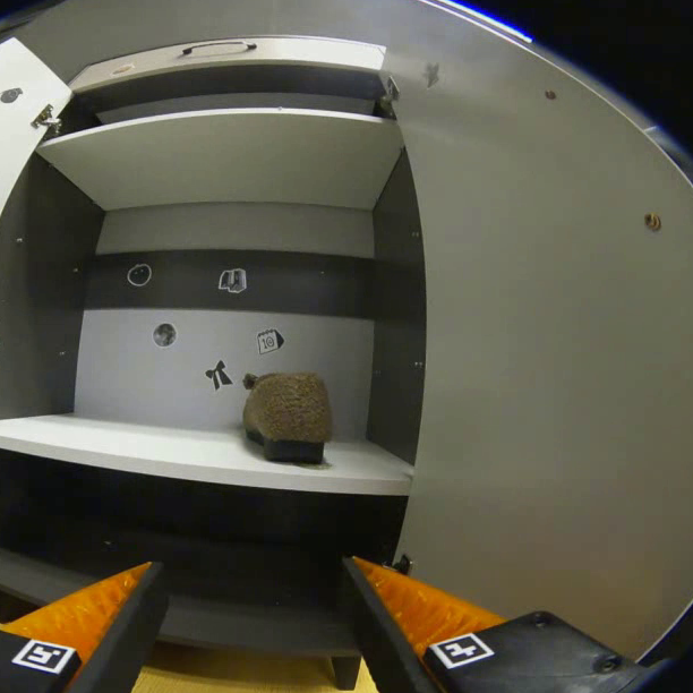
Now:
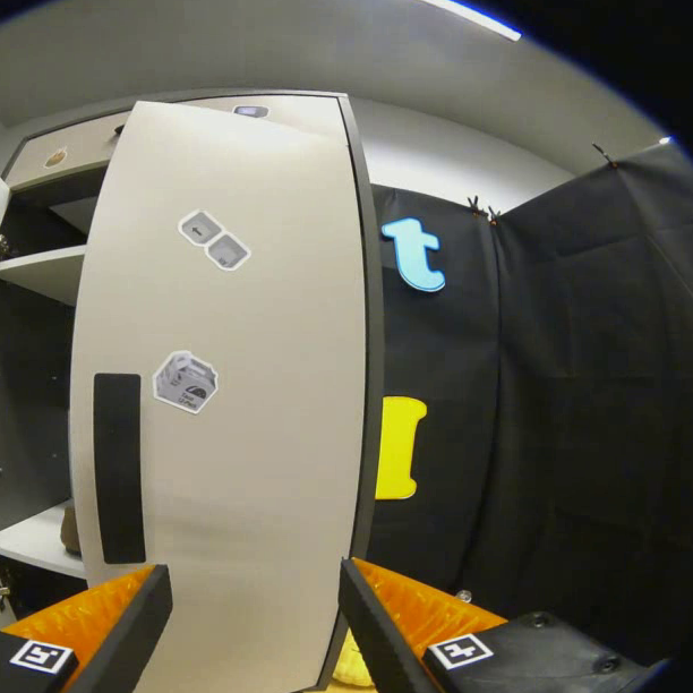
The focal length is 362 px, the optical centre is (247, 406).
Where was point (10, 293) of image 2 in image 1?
[48, 174]
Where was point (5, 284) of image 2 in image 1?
[46, 164]
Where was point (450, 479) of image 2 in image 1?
hidden
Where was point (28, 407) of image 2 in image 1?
[43, 291]
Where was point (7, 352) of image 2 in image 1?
[34, 226]
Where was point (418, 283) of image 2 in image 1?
hidden
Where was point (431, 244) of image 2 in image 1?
hidden
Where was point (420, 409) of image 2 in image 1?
hidden
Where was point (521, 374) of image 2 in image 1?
hidden
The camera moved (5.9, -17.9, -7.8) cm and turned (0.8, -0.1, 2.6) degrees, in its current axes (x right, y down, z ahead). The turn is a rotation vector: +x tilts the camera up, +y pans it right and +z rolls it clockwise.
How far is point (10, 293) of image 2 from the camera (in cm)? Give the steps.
Match in image 1: (48, 174)
Lens distortion: too large to triangulate
Estimated depth ≈ 46.5 cm
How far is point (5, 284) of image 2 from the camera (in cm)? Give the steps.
Match in image 1: (46, 164)
Lens distortion: too large to triangulate
Estimated depth ≈ 44.7 cm
